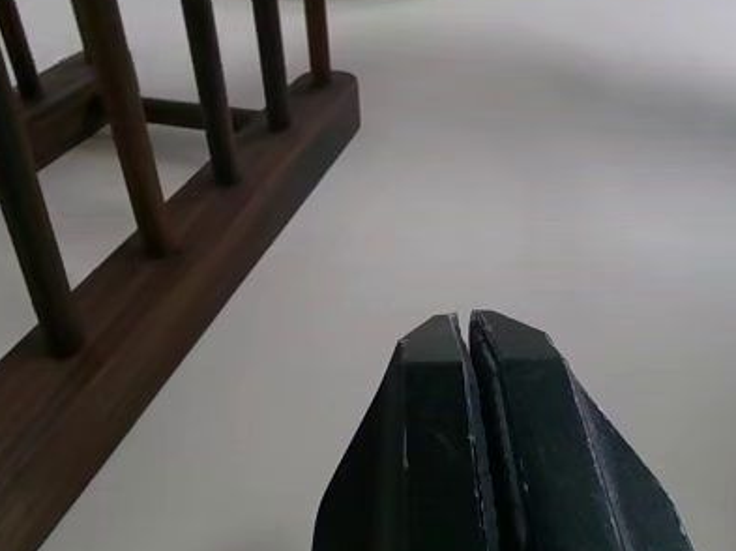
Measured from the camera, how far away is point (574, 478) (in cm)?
6.5

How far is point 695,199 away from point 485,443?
19.7cm

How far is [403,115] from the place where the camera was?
11.62 inches

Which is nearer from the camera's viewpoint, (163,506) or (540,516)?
(540,516)

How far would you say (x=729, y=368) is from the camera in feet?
0.578

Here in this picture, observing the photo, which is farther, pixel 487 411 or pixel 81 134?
pixel 81 134

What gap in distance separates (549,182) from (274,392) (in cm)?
12.6

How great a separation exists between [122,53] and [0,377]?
0.074 m

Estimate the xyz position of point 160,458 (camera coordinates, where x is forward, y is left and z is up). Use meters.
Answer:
(0.161, 0.045, -0.039)

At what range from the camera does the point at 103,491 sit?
155mm

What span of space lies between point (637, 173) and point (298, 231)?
119 millimetres

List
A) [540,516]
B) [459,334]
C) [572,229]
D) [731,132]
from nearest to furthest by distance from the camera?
[540,516], [459,334], [572,229], [731,132]

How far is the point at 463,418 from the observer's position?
0.238ft

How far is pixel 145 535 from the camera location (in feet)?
0.478

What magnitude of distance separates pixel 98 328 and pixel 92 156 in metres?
0.126

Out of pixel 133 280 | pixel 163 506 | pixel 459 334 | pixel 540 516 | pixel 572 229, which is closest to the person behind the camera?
pixel 540 516

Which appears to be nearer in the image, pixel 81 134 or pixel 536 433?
pixel 536 433

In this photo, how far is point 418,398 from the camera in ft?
0.247

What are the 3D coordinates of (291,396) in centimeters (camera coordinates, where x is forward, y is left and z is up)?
(17.5, 1.8, -2.8)

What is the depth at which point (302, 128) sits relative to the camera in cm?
24.9

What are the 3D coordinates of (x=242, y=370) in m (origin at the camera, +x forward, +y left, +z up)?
(0.182, 0.031, -0.023)

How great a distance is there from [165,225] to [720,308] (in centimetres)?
14.7

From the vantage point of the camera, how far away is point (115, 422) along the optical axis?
0.163m
